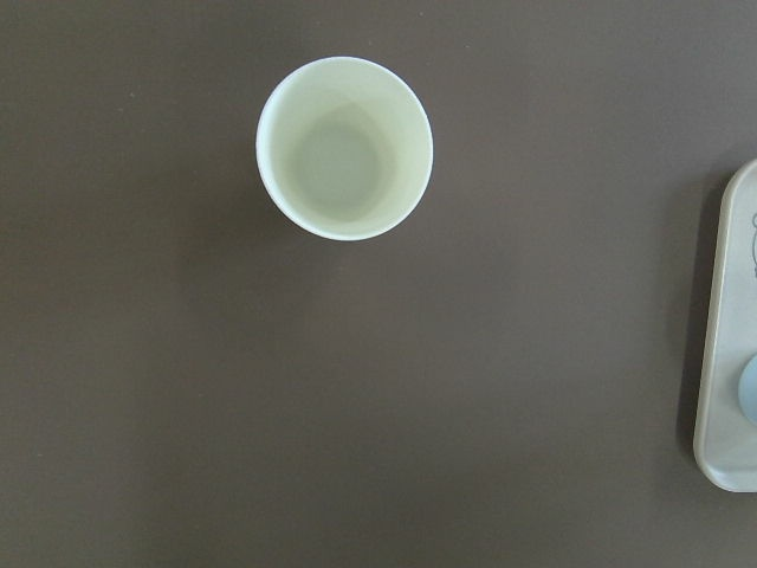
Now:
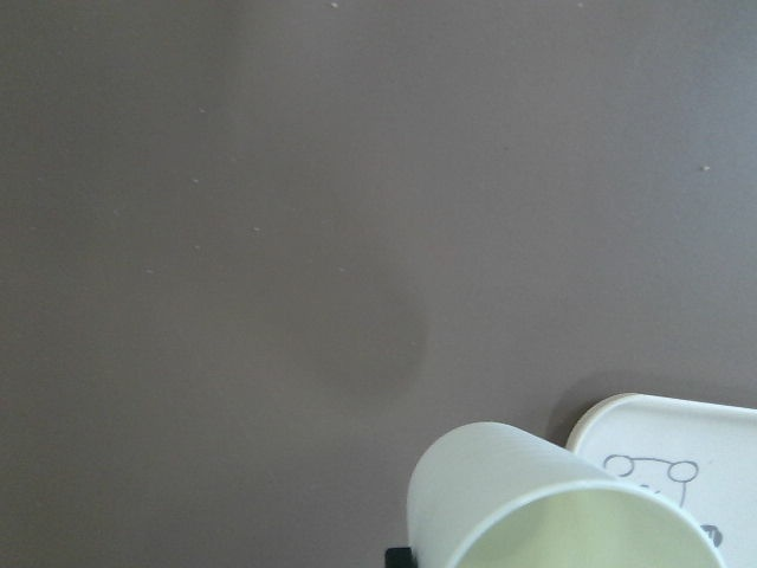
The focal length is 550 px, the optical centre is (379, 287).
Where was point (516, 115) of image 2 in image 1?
out of view
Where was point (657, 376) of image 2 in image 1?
out of view
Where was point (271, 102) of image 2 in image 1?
out of view
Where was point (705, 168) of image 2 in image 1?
out of view
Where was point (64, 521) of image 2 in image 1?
[400, 289]
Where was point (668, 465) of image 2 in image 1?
out of view
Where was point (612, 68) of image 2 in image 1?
out of view
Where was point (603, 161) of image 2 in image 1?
out of view
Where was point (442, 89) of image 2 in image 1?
out of view
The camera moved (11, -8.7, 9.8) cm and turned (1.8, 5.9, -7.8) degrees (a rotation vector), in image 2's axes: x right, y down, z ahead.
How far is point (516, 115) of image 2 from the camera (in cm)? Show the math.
Same point in image 1: out of view, so can't triangulate
Depth by eye: about 25.4 cm
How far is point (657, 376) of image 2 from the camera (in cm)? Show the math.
Same point in image 1: out of view, so can't triangulate
Depth by eye: about 28.6 cm
